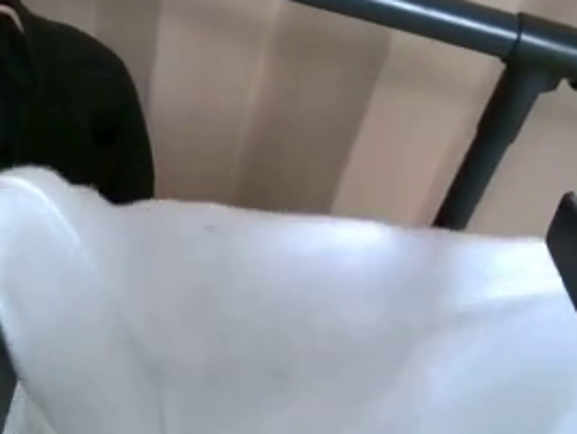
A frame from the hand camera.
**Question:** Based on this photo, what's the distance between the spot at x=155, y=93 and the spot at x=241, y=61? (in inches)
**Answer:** It comes to 4.0 in.

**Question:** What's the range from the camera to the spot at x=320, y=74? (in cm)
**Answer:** Looks like 69.7 cm.

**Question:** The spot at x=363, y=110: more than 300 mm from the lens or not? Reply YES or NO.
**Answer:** YES.

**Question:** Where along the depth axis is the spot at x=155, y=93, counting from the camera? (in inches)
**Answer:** It's roughly 28.8 in from the lens.

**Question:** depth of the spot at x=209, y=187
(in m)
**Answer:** The depth is 0.798 m.

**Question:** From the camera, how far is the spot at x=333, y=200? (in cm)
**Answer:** 78.9 cm.

